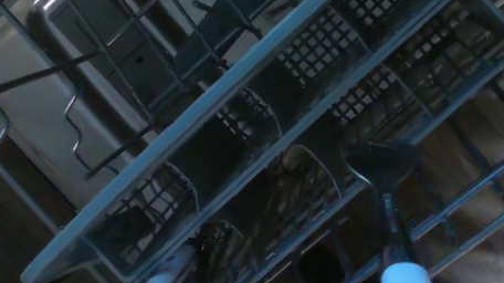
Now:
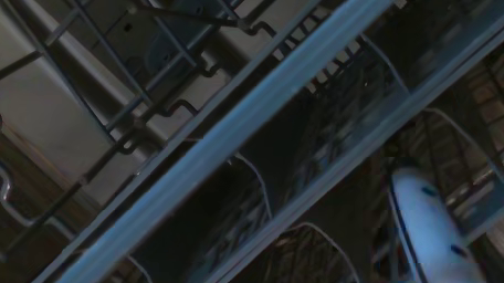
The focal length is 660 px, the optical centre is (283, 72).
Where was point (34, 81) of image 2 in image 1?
[54, 102]
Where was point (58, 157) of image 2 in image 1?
[68, 172]
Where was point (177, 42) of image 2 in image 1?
[207, 44]
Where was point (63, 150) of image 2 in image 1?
[73, 166]
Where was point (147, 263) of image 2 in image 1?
[191, 178]
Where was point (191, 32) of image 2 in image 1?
[216, 39]
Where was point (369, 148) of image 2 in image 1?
[346, 88]
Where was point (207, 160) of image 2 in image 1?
[268, 45]
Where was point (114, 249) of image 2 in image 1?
[217, 91]
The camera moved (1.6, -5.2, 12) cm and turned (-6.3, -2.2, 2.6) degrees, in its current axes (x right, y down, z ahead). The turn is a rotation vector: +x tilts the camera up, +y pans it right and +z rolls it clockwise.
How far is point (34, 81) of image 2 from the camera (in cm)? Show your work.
In image 1: (54, 102)
Lens distortion: small
Corrected for the turn = (54, 102) rotated by (6.3, 2.2, -2.6) degrees = (82, 39)
Shift in x = 82 − 34 = 48 px
Pixels from centre = 82 − 283 = -201 px
Depth = (focal length × move right − pixels from centre × move ahead) ÷ shift = (660 × 1.6 − (-201) × 12) ÷ 48 = (1056 − (-2412)) ÷ 48 = 3468 ÷ 48 = 72.2 cm
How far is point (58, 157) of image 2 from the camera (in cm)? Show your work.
In image 1: (68, 172)
Lens distortion: small
Corrected for the turn = (68, 172) rotated by (6.3, 2.2, -2.6) degrees = (101, 107)
Shift in y = 107 − 157 = -50 px
Pixels from centre = 107 − 72 = 35 px
Depth = (focal length × move down − pixels from centre × move ahead) ÷ shift = (660 × (-5.2) − 35 × 12) ÷ (-50) = (-3432 − 420) ÷ (-50) = -3852 ÷ (-50) = 77.0 cm
